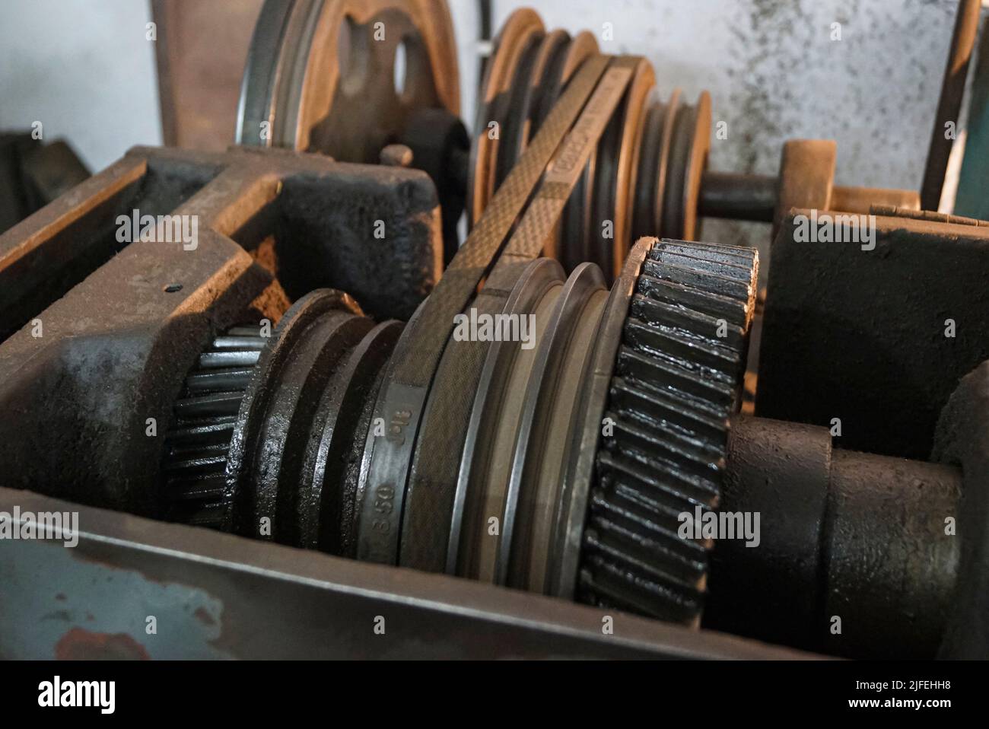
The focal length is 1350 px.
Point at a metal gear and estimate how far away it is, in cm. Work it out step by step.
Pixel: (668, 428)
Edges: (632, 609), (703, 243)
Size in pixels = sqrt((703 - 632)^2 + (609 - 243)^2) = 373 px
Real size: about 21.9 cm
Depth = focal length * real size / size in pixels = 1350 * 21.9 / 373 = 79.3 cm
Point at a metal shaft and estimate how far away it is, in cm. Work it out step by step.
Pixel: (834, 545)
Edges: (725, 488), (949, 604)
Size in pixels = sqrt((949 - 725)^2 + (604 - 488)^2) = 252 px
Real size: about 15.4 cm
Depth = focal length * real size / size in pixels = 1350 * 15.4 / 252 = 82.5 cm
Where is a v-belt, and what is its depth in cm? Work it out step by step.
Pixel: (463, 290)
Edges: (356, 555), (602, 56)
Size in pixels = sqrt((602 - 356)^2 + (555 - 56)^2) = 556 px
Real size: about 38.9 cm
Depth = focal length * real size / size in pixels = 1350 * 38.9 / 556 = 94.5 cm
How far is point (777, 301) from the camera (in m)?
0.979
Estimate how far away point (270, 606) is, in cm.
72.3
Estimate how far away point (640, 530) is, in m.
0.779
